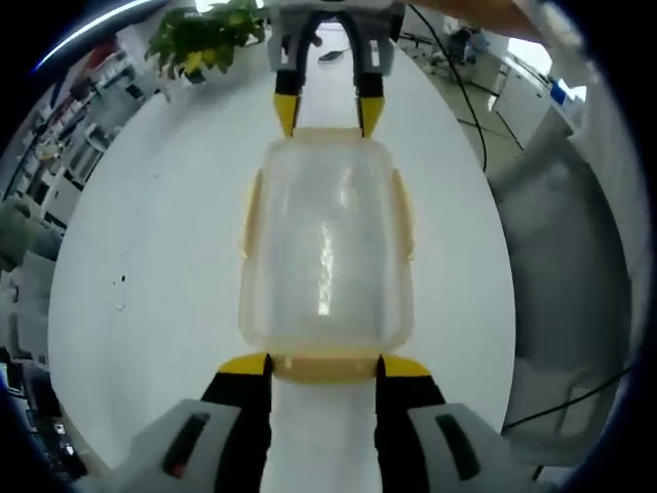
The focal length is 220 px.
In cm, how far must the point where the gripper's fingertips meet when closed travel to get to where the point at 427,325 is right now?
13.9

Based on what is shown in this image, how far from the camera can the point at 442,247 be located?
23.2 centimetres

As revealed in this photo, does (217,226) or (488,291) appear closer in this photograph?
(488,291)

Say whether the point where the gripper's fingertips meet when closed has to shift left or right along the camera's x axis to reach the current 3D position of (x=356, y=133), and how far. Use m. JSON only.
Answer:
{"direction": "right", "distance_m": 0.030}

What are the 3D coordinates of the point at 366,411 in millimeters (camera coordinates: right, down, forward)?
(43, 159, 175)

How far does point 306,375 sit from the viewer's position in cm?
10.8

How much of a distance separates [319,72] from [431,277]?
55.9 cm

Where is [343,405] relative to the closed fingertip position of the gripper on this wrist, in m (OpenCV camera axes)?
(0.022, 0.101, 0.055)

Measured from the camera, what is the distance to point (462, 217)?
245 mm

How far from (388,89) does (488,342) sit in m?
0.51

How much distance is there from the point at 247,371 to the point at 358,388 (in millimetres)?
145

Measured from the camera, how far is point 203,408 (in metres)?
0.05

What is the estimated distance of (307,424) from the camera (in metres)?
0.17

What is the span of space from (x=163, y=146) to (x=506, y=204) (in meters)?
0.71

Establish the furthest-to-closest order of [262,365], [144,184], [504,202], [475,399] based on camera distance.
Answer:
1. [144,184]
2. [504,202]
3. [475,399]
4. [262,365]

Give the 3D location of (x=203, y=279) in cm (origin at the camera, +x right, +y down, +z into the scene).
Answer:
(-14.8, 3.1, 23.6)

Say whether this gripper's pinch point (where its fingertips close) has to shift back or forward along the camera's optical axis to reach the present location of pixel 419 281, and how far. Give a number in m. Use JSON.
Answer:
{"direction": "forward", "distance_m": 0.096}

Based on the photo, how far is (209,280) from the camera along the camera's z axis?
0.23m

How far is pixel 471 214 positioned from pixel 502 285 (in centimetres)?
10.6

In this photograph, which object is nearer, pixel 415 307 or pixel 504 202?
pixel 415 307

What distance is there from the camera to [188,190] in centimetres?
29.2

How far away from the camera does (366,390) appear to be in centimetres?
18.4

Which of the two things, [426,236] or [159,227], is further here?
[159,227]

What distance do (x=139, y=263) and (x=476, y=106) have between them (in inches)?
118.73

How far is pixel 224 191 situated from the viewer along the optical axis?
282 mm

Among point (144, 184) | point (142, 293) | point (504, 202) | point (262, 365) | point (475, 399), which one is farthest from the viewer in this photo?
point (144, 184)

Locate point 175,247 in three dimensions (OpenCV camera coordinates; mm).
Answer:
(-213, -11, 256)
